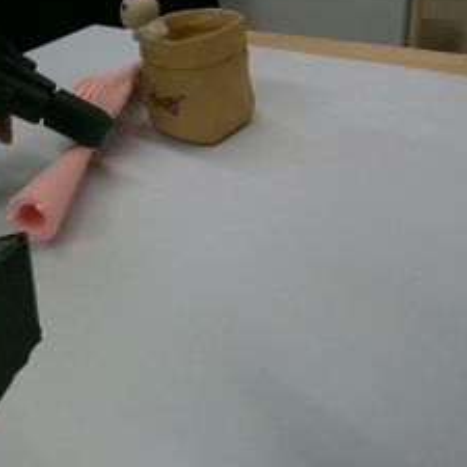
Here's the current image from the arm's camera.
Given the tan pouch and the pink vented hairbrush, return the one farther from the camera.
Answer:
The pink vented hairbrush.
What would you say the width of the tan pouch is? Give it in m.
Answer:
0.078 m.
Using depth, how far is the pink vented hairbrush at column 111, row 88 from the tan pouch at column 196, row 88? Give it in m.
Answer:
0.086 m.
